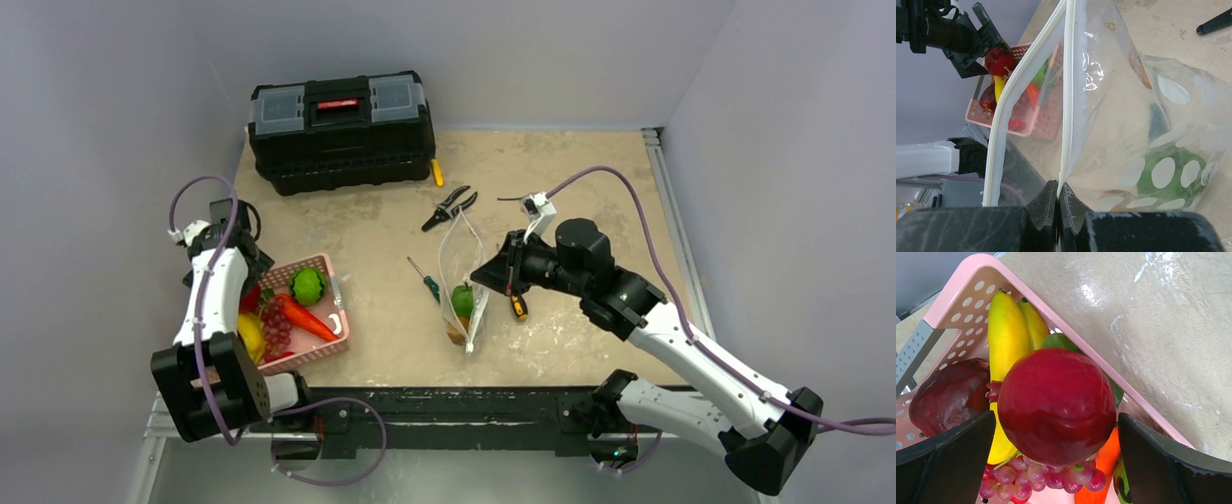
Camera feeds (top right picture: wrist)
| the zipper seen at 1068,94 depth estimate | 0.118 meters. |
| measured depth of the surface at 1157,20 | 0.423 meters. |
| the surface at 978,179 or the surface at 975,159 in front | The surface at 975,159. |
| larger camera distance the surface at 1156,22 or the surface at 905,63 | The surface at 905,63. |
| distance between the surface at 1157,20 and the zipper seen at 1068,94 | 0.393 meters. |
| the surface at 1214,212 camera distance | 0.293 meters. |
